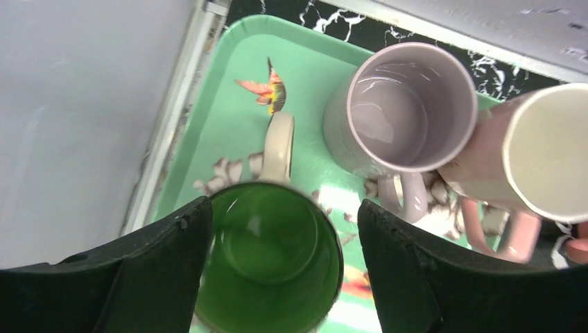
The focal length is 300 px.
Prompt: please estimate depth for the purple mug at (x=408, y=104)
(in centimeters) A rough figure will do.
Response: Somewhere near 28cm.

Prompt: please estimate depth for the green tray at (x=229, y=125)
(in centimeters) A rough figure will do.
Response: Somewhere near 29cm.

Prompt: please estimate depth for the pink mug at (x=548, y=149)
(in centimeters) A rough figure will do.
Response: Somewhere near 19cm.

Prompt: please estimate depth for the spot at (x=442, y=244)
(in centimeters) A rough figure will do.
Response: Somewhere near 9cm.

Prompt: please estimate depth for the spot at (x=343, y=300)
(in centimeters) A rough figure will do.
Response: Somewhere near 29cm.

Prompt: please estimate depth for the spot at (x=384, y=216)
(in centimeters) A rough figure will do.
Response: Somewhere near 11cm.

